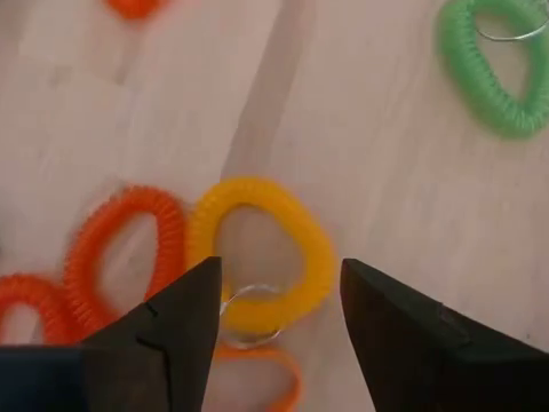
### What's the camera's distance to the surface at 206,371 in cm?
About 8.6 cm.

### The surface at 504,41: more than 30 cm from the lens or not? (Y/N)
N.

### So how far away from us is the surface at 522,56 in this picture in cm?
About 14.1 cm.

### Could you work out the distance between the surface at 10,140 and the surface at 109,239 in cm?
About 5.5 cm.

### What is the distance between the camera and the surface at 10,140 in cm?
About 13.5 cm.

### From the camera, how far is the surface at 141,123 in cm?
About 13.6 cm.

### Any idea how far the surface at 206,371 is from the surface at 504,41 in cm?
About 15.3 cm.

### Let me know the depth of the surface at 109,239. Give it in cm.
About 13.2 cm.

